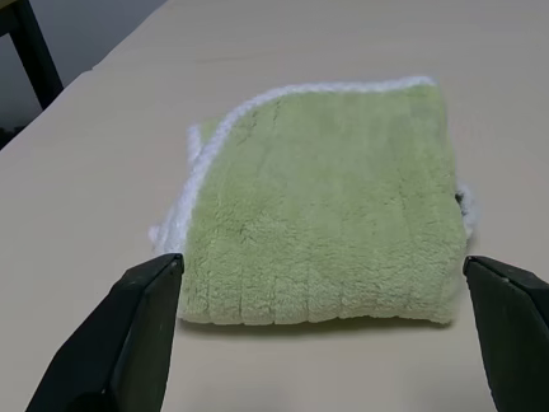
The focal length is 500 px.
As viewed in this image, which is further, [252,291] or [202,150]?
[202,150]

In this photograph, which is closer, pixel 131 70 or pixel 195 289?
pixel 195 289

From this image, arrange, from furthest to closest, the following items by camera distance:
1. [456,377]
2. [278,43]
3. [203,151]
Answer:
[278,43] → [203,151] → [456,377]

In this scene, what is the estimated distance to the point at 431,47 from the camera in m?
0.455

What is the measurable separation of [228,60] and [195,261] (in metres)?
0.354

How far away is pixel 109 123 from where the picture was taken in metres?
0.422

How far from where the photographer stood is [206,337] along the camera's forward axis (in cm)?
21.2

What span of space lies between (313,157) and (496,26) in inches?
13.46

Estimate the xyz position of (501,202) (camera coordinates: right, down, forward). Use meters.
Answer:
(0.117, -0.001, 0.258)

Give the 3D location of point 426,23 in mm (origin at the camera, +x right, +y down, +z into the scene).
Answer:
(154, -185, 513)

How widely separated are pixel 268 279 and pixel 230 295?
17 mm

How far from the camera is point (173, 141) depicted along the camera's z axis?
0.373 metres

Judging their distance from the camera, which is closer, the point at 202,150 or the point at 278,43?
the point at 202,150

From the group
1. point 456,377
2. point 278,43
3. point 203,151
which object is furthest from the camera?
point 278,43

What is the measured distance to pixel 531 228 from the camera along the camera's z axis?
0.239 m

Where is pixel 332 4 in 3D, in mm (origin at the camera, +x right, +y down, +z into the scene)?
(71, -249, 628)

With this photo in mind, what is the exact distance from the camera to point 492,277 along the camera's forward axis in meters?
0.103

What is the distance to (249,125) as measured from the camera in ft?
0.884

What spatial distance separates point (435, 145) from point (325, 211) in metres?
0.064

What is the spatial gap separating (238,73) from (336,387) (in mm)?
356

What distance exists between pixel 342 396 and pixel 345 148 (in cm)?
11.4

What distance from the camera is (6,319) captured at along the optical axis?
0.240 meters

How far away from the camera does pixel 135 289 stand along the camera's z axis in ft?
0.312
